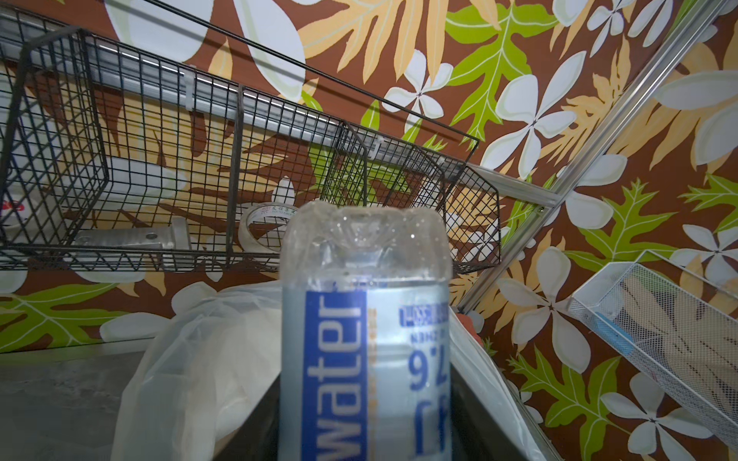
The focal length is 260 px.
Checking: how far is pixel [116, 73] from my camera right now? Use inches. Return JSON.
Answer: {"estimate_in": 8.4}
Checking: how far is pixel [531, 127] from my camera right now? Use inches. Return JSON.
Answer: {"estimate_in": 18.8}
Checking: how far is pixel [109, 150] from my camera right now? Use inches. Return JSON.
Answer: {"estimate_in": 10.5}
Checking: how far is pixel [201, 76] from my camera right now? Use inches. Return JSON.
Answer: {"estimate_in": 9.1}
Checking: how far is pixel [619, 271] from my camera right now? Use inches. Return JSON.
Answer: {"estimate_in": 19.9}
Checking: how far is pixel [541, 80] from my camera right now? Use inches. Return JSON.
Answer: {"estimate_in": 16.6}
